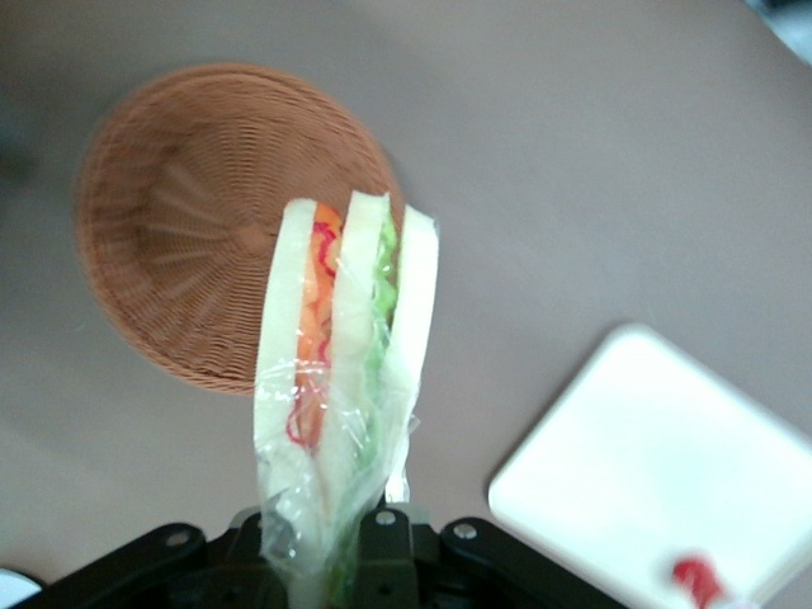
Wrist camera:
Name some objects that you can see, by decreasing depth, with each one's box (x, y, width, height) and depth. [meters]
1. red object: [672, 557, 54, 52]; 0.587 m
2. white cutting board: [488, 325, 324, 284]; 0.559 m
3. brown wicker basket: [76, 63, 326, 332]; 0.472 m

